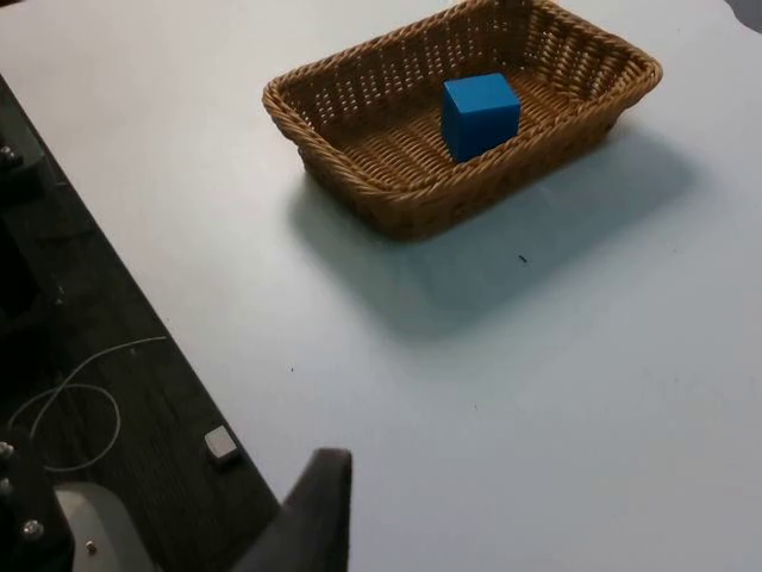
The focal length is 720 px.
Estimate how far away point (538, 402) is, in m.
0.460
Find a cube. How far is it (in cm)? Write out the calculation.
Position in the image: (479, 113)
Edge pixels: (441, 123), (519, 111)
Size in the image = sqrt((519 - 441)^2 + (123 - 111)^2) = 79 px
Actual size: about 6.5 cm
Depth = focal length * actual size / size in the image = 720 * 6.5 / 79 = 59.2 cm
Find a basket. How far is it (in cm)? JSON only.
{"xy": [405, 197], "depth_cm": 49.2}
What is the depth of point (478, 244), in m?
0.556
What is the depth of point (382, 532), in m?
0.403
